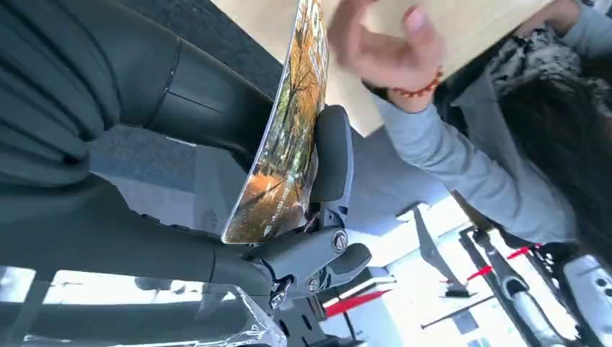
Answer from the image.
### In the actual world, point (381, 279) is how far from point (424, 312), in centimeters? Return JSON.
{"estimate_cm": 73.4}

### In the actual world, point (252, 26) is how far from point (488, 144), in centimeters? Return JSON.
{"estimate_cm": 48.5}

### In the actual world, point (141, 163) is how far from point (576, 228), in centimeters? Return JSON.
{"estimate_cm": 152.9}

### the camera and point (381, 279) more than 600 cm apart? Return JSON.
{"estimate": false}

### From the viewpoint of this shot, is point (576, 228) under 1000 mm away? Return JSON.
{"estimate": true}

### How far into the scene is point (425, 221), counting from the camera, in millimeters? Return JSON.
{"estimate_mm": 3414}

